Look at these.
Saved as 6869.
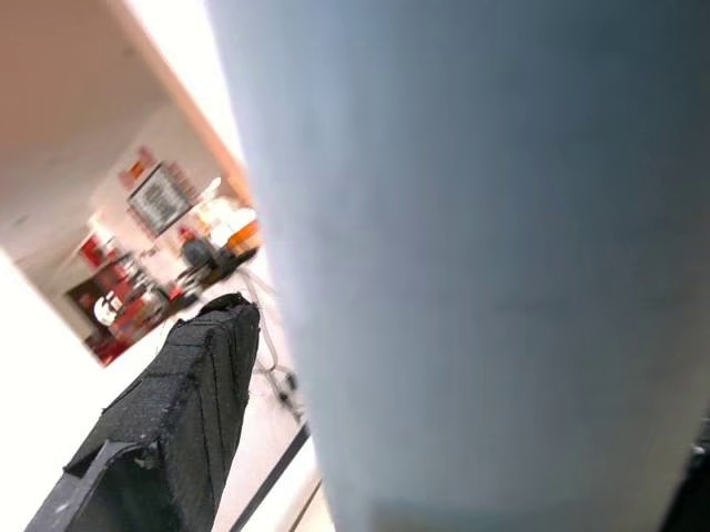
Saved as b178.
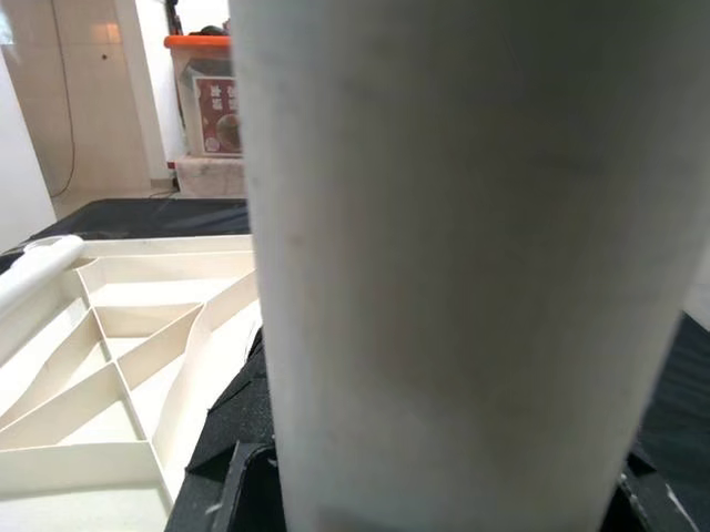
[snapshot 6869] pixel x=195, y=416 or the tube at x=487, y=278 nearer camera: the tube at x=487, y=278
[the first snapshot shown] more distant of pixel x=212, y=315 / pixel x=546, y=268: pixel x=212, y=315
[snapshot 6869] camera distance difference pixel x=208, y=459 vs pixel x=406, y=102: 3.5 cm
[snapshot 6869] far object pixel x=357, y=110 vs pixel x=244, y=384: pixel x=244, y=384
